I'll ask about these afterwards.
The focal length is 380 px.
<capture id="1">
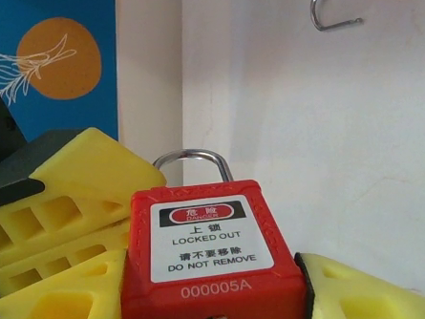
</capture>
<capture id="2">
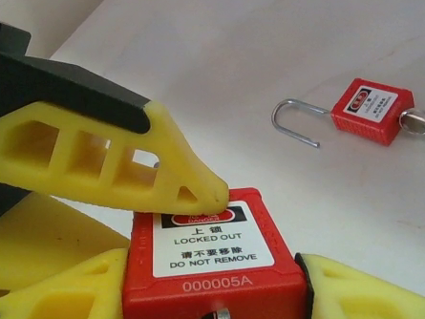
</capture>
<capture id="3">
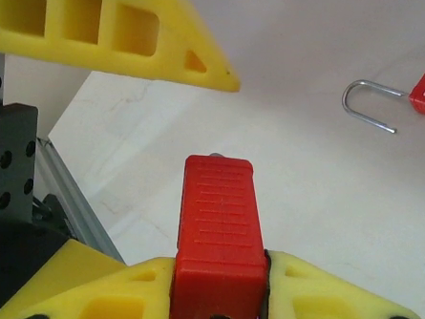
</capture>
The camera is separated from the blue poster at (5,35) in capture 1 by 0.70 m.
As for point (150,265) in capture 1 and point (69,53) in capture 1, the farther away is point (69,53) in capture 1.
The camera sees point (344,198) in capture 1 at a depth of 0.27 m.
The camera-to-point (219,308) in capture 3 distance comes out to 0.08 m.
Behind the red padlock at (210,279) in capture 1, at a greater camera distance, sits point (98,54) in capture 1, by 0.67 m.
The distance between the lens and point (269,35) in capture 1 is 0.37 m.
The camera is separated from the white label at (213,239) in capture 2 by 0.09 m.
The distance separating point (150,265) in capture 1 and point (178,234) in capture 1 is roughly 0.01 m.
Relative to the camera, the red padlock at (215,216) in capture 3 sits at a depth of 0.09 m.
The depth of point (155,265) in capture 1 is 0.08 m.
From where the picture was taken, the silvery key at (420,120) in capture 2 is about 0.25 m away.
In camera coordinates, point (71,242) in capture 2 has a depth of 0.11 m.
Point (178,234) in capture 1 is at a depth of 0.09 m.
